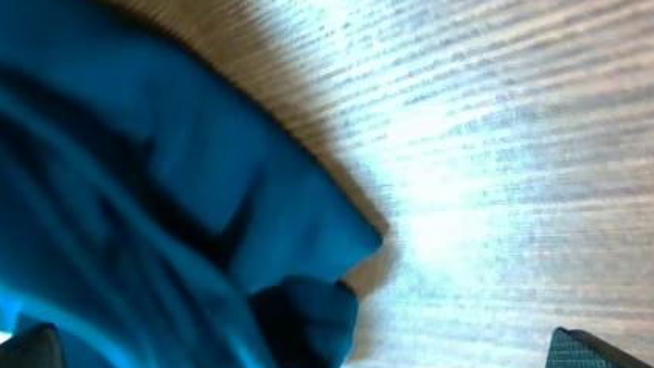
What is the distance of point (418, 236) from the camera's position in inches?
6.93

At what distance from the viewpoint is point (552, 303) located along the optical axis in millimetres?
167

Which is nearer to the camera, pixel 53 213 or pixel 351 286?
pixel 53 213

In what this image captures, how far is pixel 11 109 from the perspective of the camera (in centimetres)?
16.3

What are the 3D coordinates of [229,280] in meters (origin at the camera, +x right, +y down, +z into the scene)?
(-0.035, 0.035, 0.183)

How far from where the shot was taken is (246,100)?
6.58 inches

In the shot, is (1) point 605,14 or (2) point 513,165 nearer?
(1) point 605,14

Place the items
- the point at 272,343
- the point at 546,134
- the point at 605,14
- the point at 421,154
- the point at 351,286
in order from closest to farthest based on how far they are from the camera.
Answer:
the point at 605,14
the point at 546,134
the point at 421,154
the point at 272,343
the point at 351,286

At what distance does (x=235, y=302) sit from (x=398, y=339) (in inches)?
3.41

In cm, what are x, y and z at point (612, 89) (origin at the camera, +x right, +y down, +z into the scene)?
(6.3, -2.1, 11.0)

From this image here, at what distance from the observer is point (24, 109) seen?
16.3 cm

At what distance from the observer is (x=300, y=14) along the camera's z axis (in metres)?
0.135

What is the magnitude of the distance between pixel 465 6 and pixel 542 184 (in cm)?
5.4

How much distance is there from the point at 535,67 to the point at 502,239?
0.202ft

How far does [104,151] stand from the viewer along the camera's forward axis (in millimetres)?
171

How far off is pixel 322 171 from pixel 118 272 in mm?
78

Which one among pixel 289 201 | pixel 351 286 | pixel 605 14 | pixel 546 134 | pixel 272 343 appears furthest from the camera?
pixel 351 286

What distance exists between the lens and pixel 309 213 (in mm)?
179

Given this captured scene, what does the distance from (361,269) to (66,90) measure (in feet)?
0.421

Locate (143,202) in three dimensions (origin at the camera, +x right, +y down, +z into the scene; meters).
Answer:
(-0.063, 0.006, 0.173)

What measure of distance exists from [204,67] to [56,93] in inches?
2.06

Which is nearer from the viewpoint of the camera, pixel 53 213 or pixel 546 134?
pixel 546 134

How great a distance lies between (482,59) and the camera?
120 mm
